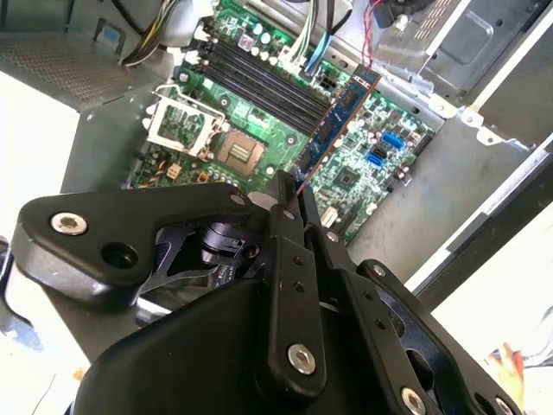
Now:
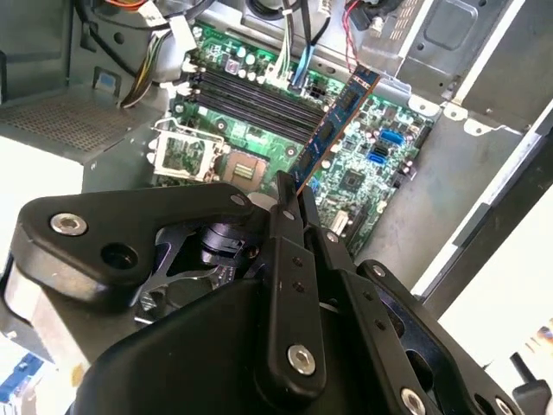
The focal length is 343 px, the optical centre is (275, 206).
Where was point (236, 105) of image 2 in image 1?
[243, 84]
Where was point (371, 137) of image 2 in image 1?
[373, 137]
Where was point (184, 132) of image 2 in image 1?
[185, 102]
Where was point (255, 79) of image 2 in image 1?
[267, 60]
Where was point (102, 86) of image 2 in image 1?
[104, 40]
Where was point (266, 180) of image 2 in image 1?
[261, 165]
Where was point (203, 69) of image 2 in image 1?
[215, 40]
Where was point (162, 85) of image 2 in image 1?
[169, 49]
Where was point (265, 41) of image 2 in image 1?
[283, 22]
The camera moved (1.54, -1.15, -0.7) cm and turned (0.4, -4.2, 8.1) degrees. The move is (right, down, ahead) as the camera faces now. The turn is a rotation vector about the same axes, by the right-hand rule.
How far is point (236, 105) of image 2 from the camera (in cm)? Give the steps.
Same point in image 1: (243, 84)
Lens distortion: small
With the camera's turn undone = (243, 84) rotated by (-0.4, 4.2, -8.1) degrees = (252, 91)
Disparity in x = 252 − 236 = 16 px
Pixels from centre = 252 − 275 = -23 px
Depth = (focal length × move right − pixels from centre × move ahead) / disparity = (343 × 1.54 − (-23) × (-0.7)) / 16 = (528.22 − 16.1) / 16 = 512.12 / 16 = 32.0 cm
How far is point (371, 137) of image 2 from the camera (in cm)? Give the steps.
Same point in image 1: (373, 137)
Lens distortion: small
With the camera's turn undone = (373, 137) rotated by (-0.4, 4.2, -8.1) degrees = (390, 123)
Disparity in x = 390 − 371 = 19 px
Pixels from centre = 390 − 275 = 115 px
Depth = (focal length × move right − pixels from centre × move ahead) / disparity = (343 × 1.54 − 115 × (-0.7)) / 19 = (528.22 − (-80.5)) / 19 = 608.72 / 19 = 32.0 cm
